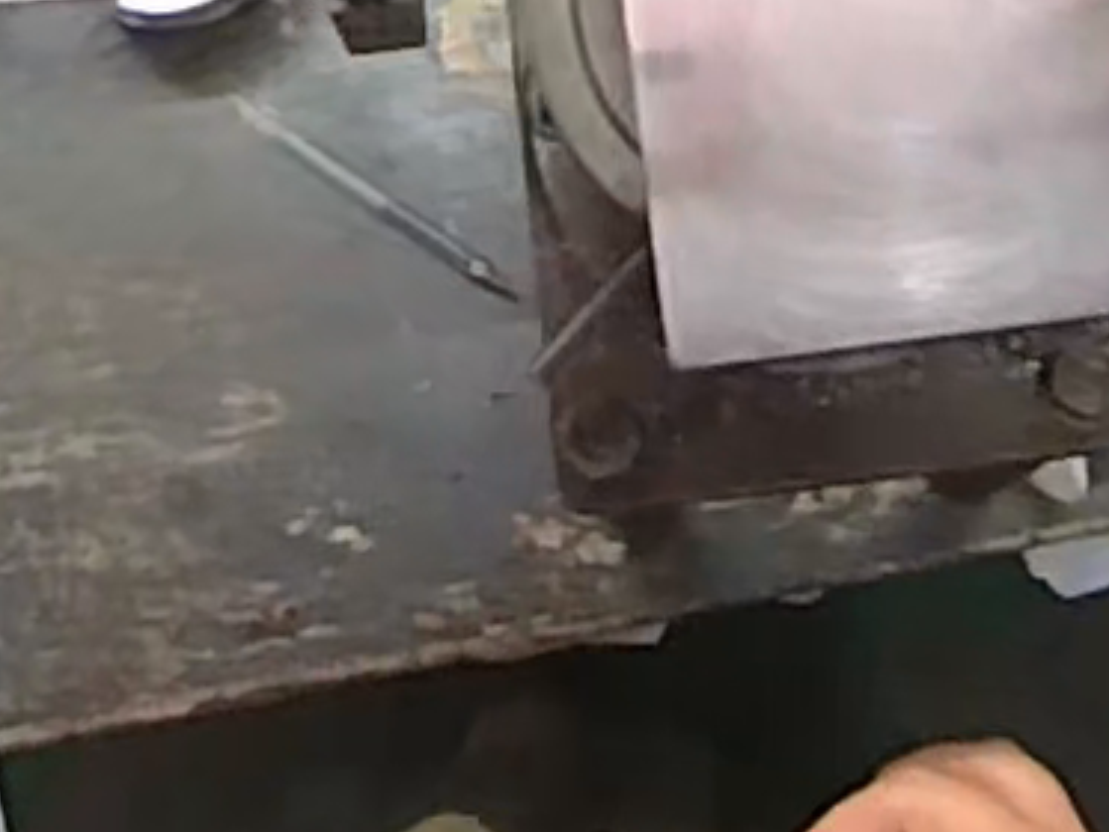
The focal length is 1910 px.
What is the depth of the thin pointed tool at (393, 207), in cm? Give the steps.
Edges: (233, 101), (522, 298)
Actual span across the view ≈ 12.9 cm
Apparent span = √((522 − 233)² + (298 − 101)²) = 350 px
Distance = focal length × actual span / apparent span = 1910 × 12.9 / 350 = 70.4 cm
